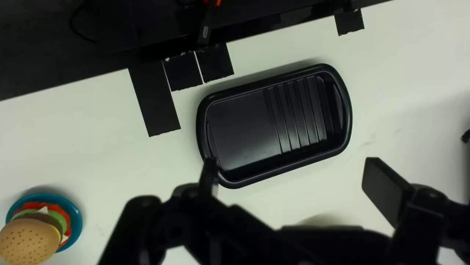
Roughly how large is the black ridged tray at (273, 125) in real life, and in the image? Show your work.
Physical size ≈ 26.6 cm
Edges: (198, 148), (351, 105)
Apparent size = √((351 - 198)² + (148 - 105)²) = 159 px
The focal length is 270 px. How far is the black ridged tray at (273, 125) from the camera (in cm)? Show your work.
Depth = focal length × physical size / apparent size = 270 × 26.6 / 159 = 45.2 cm
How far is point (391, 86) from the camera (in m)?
0.491
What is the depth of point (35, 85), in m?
1.035
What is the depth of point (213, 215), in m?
0.094
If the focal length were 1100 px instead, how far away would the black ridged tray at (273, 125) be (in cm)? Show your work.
Depth = focal length × physical size / apparent size = 1100 × 26.6 / 159 = 184.0 cm
